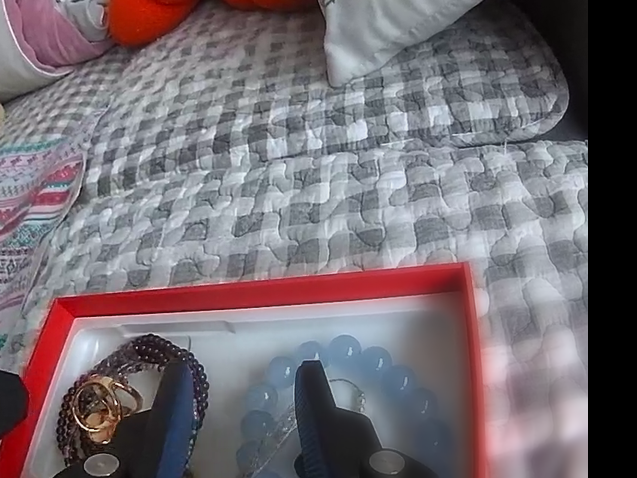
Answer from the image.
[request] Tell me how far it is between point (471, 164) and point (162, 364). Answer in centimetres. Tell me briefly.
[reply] Close to 20.1 centimeters.
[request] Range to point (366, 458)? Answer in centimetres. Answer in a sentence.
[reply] It's 8.1 centimeters away.
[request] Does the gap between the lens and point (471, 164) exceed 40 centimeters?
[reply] no
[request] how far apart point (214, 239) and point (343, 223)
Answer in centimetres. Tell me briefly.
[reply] 7.8 centimeters or so.
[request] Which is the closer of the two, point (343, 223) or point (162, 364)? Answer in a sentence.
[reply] It's point (162, 364).
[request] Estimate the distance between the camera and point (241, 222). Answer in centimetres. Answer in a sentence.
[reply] That's 27.8 centimeters.
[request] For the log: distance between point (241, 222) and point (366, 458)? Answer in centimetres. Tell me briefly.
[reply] About 20.9 centimeters, straight-line.
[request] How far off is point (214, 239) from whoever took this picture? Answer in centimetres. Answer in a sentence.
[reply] I'd say 27.5 centimeters.
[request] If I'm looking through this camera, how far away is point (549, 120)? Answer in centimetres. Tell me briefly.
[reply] About 28.7 centimeters from the camera.
